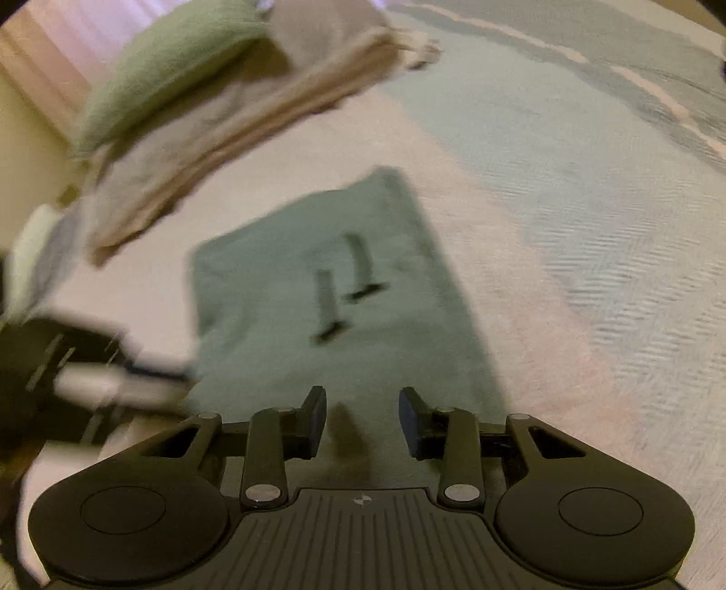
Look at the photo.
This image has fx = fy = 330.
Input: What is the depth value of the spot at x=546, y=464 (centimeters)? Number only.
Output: 6.0
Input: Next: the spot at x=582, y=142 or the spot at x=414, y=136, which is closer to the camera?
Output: spot at x=582, y=142
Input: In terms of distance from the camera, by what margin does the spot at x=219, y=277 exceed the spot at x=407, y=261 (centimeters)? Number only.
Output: 7.7
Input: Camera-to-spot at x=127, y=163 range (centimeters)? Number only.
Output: 41.4
